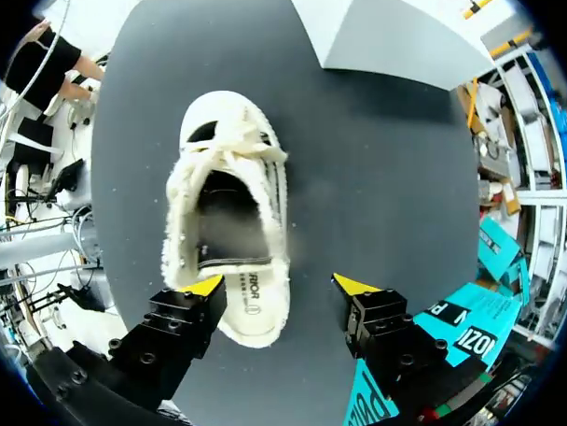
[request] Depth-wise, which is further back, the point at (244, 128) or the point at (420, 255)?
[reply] point at (420, 255)
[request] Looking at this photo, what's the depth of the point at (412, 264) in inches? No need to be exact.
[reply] 9
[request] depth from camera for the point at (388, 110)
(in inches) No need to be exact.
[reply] 9
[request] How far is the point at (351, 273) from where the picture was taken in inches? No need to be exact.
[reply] 9
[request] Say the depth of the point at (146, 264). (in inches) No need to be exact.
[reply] 8
